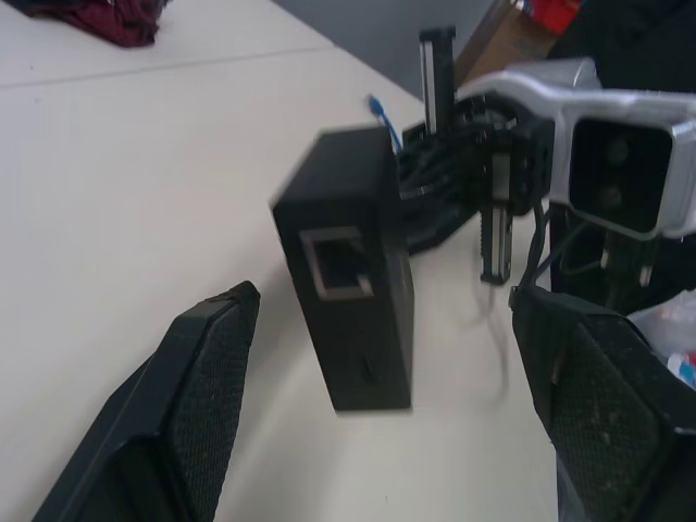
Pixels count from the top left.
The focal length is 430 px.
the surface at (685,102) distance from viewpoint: 142mm
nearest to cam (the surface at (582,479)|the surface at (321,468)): The surface at (582,479)
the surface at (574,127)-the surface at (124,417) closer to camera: The surface at (124,417)
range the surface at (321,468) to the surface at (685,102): 190mm
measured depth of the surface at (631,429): 60mm
